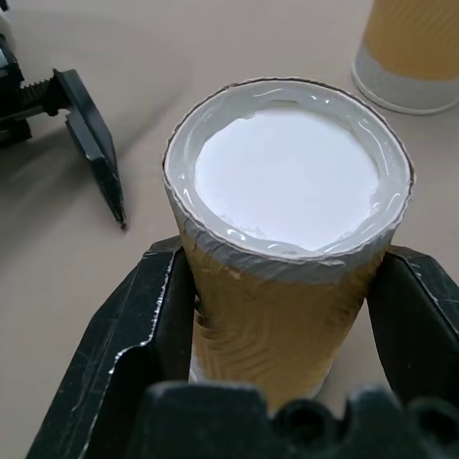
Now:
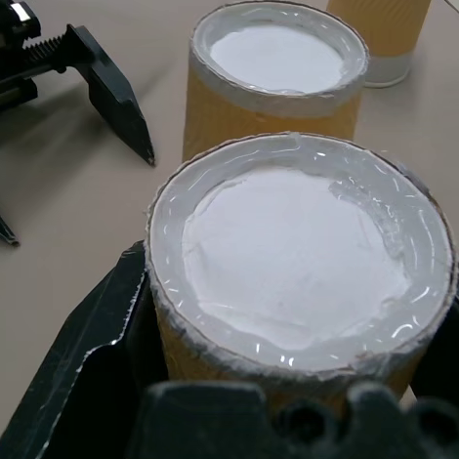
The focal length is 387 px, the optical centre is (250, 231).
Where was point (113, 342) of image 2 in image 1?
on the gripper
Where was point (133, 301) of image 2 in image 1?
on the gripper
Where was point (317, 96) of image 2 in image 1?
moved
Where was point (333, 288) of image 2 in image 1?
out of view
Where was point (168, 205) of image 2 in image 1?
moved
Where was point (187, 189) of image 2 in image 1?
moved
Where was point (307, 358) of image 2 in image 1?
out of view
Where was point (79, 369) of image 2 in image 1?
on the gripper
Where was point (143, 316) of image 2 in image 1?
on the gripper
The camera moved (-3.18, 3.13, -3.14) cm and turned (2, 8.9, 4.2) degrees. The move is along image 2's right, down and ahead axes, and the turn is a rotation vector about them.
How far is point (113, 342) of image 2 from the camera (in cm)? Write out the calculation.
Same point in image 1: it moves with the camera, so can't triangulate
Depth by eye ≈ 5.7 cm
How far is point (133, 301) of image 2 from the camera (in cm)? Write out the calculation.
Same point in image 1: it moves with the camera, so can't triangulate
Depth by eye ≈ 6.5 cm
